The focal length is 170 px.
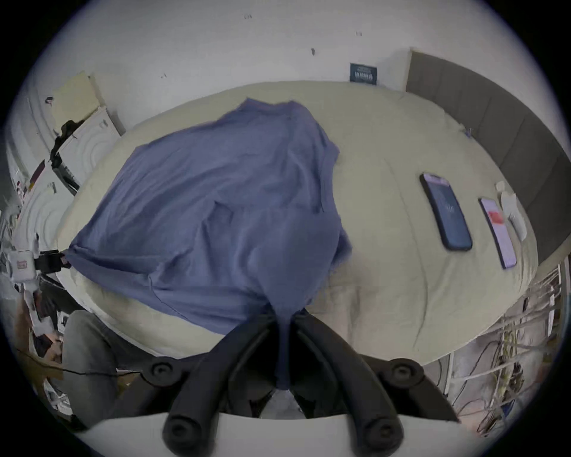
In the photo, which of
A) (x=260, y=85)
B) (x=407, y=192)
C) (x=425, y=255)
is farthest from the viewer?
(x=260, y=85)

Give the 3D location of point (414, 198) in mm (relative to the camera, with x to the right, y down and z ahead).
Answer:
(202, -48, 213)

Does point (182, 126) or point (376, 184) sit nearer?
point (376, 184)

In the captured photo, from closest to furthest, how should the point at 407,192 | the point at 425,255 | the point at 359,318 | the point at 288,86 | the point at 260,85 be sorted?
1. the point at 359,318
2. the point at 425,255
3. the point at 407,192
4. the point at 288,86
5. the point at 260,85

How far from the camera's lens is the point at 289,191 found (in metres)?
0.214

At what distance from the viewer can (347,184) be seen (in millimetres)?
234

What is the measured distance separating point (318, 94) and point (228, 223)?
0.594 meters

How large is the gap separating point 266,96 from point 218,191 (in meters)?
0.540

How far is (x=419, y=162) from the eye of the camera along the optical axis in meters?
0.251

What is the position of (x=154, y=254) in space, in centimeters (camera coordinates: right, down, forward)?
(-18.4, 3.6, 19.0)

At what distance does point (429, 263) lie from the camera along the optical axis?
164mm

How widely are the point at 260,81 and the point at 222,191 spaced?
3.326 ft

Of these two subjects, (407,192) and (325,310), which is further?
(407,192)

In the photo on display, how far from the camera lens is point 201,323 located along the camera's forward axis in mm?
151

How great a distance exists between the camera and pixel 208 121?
1.395 feet

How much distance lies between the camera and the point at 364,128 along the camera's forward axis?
317mm

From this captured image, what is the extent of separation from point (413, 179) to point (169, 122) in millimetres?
888

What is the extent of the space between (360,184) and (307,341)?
0.751 ft

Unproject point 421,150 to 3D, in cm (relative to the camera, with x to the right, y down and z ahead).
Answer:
(30.1, -17.4, 26.9)

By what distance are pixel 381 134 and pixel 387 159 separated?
3.87 inches

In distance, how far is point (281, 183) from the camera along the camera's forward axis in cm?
22.3

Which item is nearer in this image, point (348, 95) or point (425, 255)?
point (425, 255)

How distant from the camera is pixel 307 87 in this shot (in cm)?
57.6
